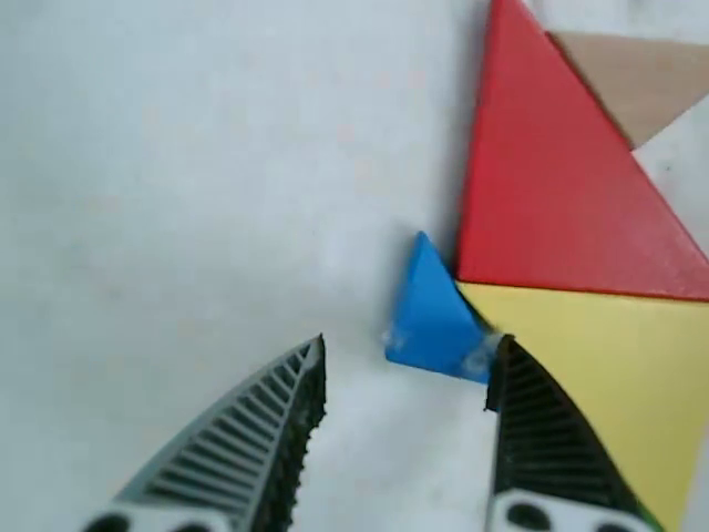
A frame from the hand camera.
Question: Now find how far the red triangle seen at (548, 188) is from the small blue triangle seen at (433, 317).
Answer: Around 4.1 cm.

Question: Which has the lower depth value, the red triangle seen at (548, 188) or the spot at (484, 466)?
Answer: The red triangle seen at (548, 188) is nearer the lens.

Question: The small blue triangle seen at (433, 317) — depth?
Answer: About 12.5 cm from the camera.

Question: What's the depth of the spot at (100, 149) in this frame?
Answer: 12.9 cm or so.

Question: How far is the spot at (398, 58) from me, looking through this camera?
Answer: About 12.0 cm from the camera.

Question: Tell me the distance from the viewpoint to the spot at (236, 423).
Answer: Close to 9.5 cm.

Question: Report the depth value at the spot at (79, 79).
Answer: Estimated at 12.5 cm.

